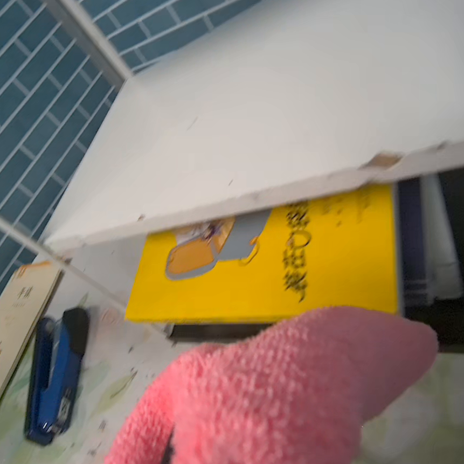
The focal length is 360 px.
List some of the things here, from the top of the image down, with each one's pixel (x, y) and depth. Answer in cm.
- yellow book: [268, 265], 24.2 cm
- dark blue book: [413, 288], 20.2 cm
- blue stapler: [60, 347], 45.4 cm

